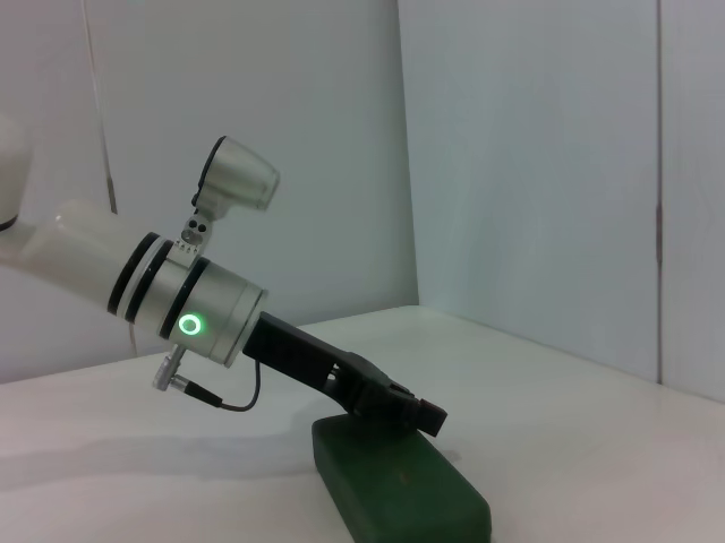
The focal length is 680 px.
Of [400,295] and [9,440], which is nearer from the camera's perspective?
[9,440]

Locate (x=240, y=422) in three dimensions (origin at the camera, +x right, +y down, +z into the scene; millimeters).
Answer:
(-115, 133, 614)

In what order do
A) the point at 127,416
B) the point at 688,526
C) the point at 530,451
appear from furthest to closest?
the point at 127,416 > the point at 530,451 > the point at 688,526

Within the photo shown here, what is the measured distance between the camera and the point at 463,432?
567mm

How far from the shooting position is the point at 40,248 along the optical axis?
1.334ft

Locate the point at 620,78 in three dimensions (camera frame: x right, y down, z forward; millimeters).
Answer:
(218, -170, 602)

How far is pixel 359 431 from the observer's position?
0.49 m

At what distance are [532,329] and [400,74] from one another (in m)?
0.39

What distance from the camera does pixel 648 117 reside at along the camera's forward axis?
1.909 feet

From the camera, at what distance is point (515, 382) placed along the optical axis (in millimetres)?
672

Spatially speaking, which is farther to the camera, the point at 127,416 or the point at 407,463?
the point at 127,416

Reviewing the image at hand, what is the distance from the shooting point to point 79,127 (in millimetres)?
757

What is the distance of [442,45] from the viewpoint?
82.7cm

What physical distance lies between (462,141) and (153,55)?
0.37 meters

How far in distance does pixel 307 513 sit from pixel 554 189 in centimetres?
41.4

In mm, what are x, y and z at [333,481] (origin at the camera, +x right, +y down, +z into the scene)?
(-24, 136, 449)

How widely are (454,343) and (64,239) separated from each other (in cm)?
50.0

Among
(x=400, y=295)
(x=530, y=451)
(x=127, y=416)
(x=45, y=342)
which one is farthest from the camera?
(x=400, y=295)

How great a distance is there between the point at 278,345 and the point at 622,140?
1.199 ft

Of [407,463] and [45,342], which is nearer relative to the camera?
[407,463]

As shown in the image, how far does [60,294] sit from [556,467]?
573mm

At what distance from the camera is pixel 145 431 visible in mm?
605

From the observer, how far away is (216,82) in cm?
81.4
